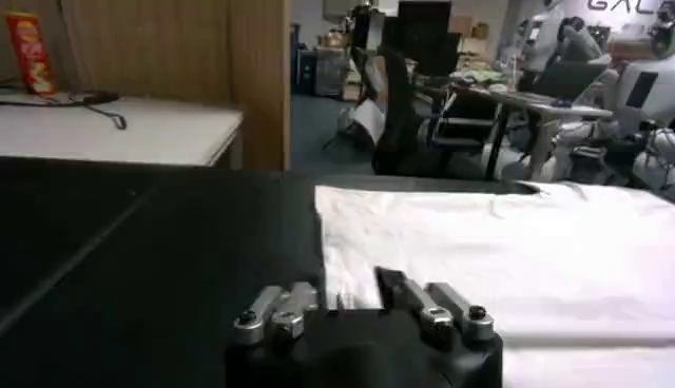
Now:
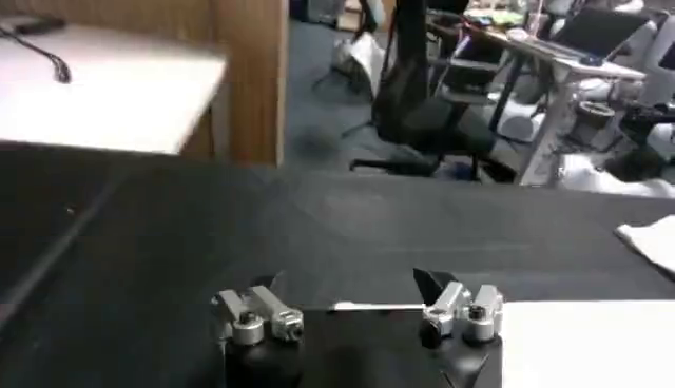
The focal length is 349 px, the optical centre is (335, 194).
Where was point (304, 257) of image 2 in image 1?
[295, 214]
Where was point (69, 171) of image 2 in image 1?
[132, 173]
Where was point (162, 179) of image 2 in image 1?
[196, 177]
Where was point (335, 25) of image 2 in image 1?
[341, 97]
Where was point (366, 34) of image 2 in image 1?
[367, 101]
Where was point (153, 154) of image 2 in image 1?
[188, 165]
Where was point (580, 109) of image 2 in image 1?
[574, 153]
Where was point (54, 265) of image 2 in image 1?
[128, 216]
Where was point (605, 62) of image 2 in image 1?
[575, 104]
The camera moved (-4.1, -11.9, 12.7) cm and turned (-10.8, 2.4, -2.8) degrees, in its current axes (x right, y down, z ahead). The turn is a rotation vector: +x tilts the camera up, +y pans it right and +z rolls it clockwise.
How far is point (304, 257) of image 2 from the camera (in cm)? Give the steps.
Same point in image 1: (295, 214)
Lens distortion: small
With the camera's turn undone = (295, 214) rotated by (10.8, -2.4, 2.8) degrees = (280, 145)
Disparity in y = 145 - 257 = -112 px
Pixels from centre = 145 - 194 = -49 px
Depth = (focal length × move down - pixels from centre × move ahead) / disparity = (349 × (-11.9) - (-49) × 12.7) / (-112) = (-4153.1 - (-622.3)) / (-112) = -3530.8 / (-112) = 31.5 cm
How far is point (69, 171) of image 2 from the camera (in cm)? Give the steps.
Same point in image 1: (132, 173)
Lens distortion: small
With the camera's turn undone = (132, 173) rotated by (10.8, -2.4, 2.8) degrees = (108, 93)
Disparity in y = 93 - 171 = -78 px
Pixels from centre = 93 - 194 = -101 px
Depth = (focal length × move down - pixels from centre × move ahead) / disparity = (349 × (-11.9) - (-101) × 12.7) / (-78) = (-4153.1 - (-1282.7)) / (-78) = -2870.4 / (-78) = 36.8 cm
